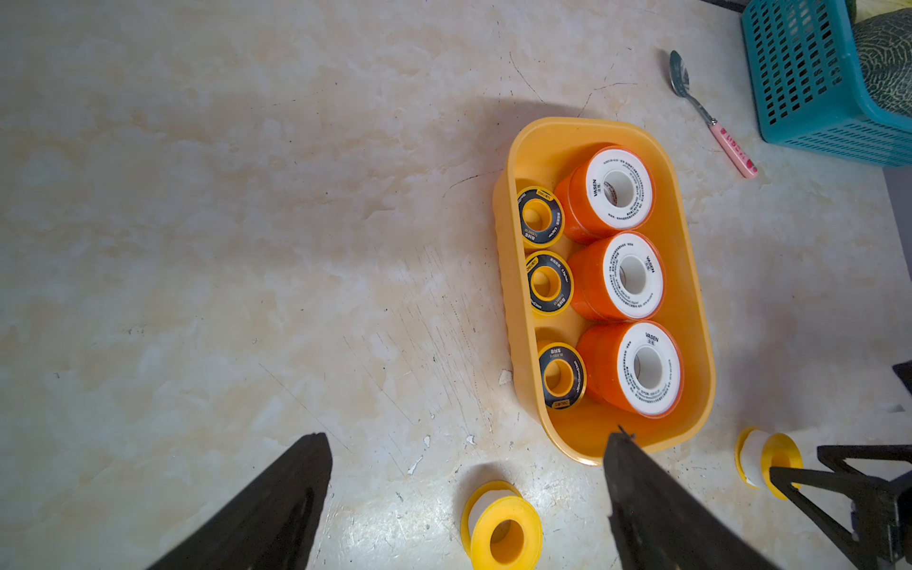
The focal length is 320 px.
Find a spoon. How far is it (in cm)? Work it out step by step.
Location: (676, 66)
Edge pixels: (669, 63), (748, 177)
Apparent size = sqrt((748 - 669)^2 + (177 - 63)^2) = 139 px
Actual size: about 16.3 cm
Depth = focal length * actual size / apparent size = 320 * 16.3 / 139 = 37.5 cm
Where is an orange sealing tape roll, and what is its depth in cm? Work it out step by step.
Location: (631, 355)
Edge pixels: (587, 375), (681, 366)
Apparent size = sqrt((681 - 587)^2 + (375 - 366)^2) = 94 px
Actual size: about 7.6 cm
Depth = focal length * actual size / apparent size = 320 * 7.6 / 94 = 25.9 cm
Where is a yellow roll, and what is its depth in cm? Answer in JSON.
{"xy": [501, 523], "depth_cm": 24.4}
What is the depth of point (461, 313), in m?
0.272
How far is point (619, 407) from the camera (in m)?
0.257
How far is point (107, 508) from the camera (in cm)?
19.3
